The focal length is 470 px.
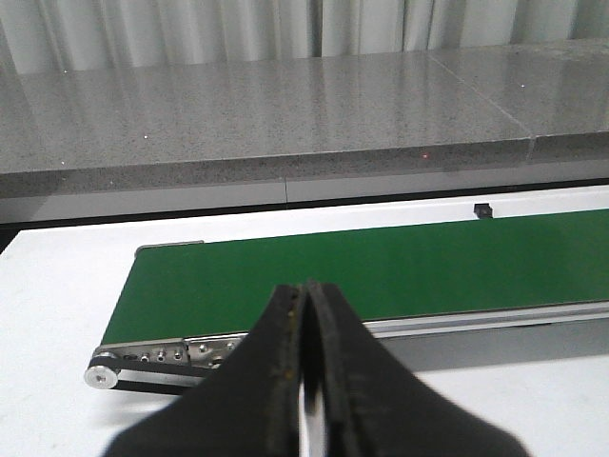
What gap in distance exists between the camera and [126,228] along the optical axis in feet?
2.351

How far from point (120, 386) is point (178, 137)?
1.493 feet

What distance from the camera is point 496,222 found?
0.551 metres

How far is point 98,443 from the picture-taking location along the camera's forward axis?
1.344 ft

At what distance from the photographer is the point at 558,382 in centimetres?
44.0

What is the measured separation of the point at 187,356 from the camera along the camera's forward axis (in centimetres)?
42.0

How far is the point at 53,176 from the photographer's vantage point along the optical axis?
2.257 ft

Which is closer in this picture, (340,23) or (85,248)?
(85,248)

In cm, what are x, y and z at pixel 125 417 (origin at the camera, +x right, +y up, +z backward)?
(-16.5, -19.2, -43.1)

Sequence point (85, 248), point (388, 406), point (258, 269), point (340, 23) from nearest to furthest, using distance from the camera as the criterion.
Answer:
point (388, 406) < point (258, 269) < point (85, 248) < point (340, 23)

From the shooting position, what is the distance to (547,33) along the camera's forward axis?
1.277 metres

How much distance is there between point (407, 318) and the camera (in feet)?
1.398

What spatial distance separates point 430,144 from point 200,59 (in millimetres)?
774

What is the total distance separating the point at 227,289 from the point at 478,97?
2.056 ft

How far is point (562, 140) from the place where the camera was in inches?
27.56

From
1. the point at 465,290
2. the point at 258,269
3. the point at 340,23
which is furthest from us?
the point at 340,23

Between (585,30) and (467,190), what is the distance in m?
0.853

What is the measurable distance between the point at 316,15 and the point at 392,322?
990 millimetres

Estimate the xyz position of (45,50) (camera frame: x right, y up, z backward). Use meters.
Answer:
(-0.664, 0.399, -1.201)

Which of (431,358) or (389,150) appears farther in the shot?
(389,150)

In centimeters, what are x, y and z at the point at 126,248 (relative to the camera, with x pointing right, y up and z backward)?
(-25.5, -5.9, -66.8)

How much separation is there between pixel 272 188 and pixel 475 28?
87.0 centimetres

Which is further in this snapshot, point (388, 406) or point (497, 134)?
point (497, 134)
